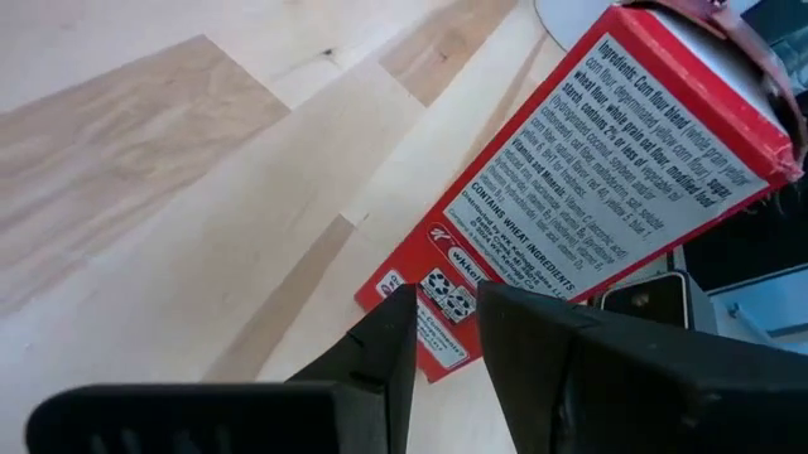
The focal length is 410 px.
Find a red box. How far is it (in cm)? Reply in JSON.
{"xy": [640, 146], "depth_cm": 8.5}
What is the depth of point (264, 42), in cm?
20.5
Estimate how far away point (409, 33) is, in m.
0.293
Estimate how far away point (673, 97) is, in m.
0.077
